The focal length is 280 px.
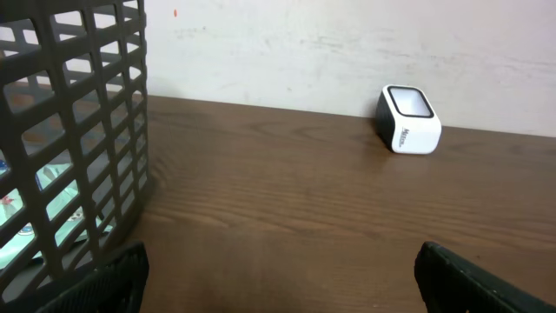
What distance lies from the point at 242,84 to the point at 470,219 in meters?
0.46

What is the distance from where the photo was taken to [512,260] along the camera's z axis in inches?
12.68

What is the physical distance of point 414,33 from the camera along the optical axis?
0.54 metres

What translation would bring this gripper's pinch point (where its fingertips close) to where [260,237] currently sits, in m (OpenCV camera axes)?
(-0.021, 0.055, 0.216)

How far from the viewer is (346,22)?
0.53 m

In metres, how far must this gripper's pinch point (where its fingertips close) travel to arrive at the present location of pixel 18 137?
0.13

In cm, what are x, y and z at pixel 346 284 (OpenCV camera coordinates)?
(6.4, 12.4, 27.4)

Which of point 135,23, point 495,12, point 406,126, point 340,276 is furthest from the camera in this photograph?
point 495,12

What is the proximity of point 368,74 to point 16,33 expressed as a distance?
54.0 cm

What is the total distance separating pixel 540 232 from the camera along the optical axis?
14.46 inches

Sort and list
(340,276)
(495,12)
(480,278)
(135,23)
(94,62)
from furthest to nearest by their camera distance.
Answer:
1. (495,12)
2. (340,276)
3. (135,23)
4. (94,62)
5. (480,278)

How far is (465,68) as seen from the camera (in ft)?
1.88

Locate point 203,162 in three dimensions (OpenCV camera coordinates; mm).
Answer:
(-113, 7, 418)

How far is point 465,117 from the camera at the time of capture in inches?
24.96

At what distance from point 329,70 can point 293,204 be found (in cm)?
33.1

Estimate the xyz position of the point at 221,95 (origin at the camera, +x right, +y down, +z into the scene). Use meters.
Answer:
(-0.127, -0.133, 0.605)

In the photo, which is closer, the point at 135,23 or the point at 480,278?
the point at 480,278

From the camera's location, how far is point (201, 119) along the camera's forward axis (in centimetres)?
53.3

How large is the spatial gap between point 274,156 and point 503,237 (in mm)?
323

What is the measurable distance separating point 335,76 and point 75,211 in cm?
51.3

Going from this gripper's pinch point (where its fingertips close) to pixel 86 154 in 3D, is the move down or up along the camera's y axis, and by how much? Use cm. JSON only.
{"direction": "up", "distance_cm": 3.5}

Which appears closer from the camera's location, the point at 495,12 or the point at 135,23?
the point at 135,23

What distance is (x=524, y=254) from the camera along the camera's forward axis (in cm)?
33.2

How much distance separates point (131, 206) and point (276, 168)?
20.8 centimetres

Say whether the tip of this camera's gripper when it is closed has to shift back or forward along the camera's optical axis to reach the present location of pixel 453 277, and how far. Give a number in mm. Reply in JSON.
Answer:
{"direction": "back", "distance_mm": 20}

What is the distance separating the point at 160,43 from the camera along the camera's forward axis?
548 mm

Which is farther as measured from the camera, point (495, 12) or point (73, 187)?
point (495, 12)
